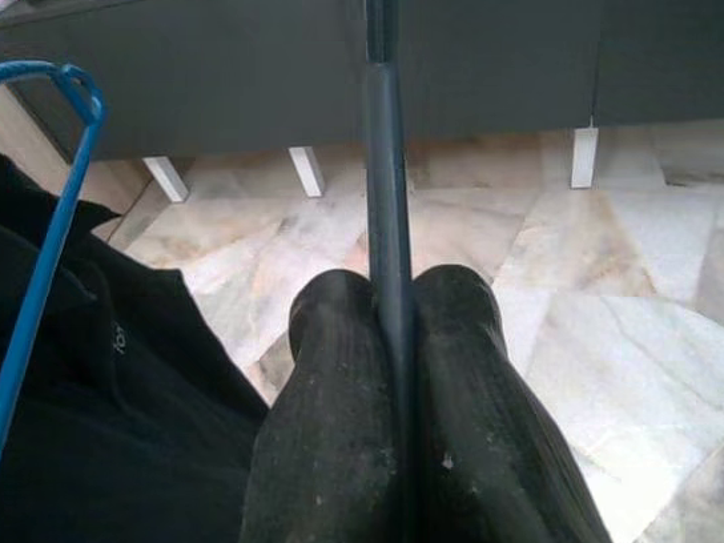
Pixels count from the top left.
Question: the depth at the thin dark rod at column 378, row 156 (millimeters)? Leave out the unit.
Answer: 92

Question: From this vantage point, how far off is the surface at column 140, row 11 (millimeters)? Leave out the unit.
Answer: 889

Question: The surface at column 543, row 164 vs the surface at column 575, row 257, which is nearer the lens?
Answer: surface at column 575, row 257

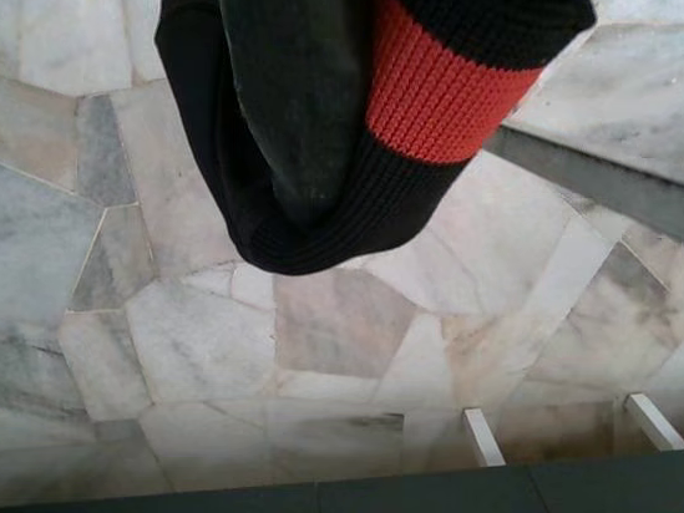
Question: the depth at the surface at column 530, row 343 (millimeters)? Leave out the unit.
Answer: 1023

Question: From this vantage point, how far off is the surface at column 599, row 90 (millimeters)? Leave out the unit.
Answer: 765

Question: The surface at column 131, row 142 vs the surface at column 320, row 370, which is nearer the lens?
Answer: surface at column 131, row 142

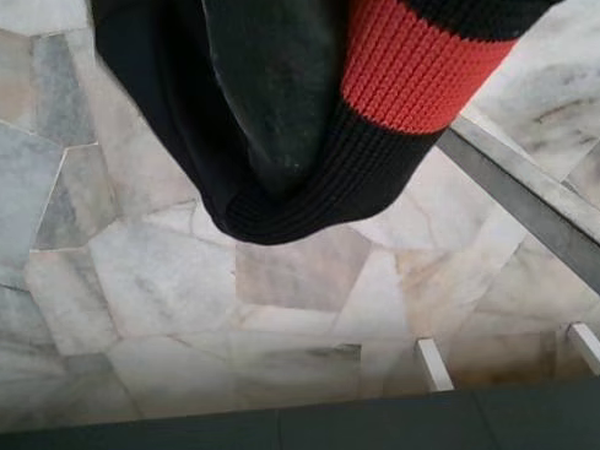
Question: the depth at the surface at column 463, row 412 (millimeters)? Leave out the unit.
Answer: 869

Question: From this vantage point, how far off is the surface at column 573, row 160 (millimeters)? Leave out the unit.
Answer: 905

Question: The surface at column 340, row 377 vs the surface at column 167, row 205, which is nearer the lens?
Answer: surface at column 167, row 205

